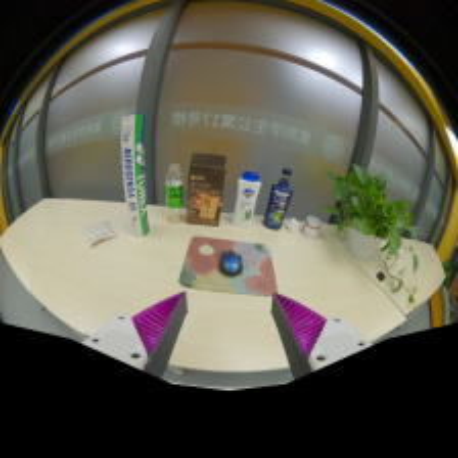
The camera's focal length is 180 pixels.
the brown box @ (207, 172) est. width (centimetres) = 11
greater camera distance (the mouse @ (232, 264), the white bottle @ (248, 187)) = white bottle
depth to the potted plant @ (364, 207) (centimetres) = 50
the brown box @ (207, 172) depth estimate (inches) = 21
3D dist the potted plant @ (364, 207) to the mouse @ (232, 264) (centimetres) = 51
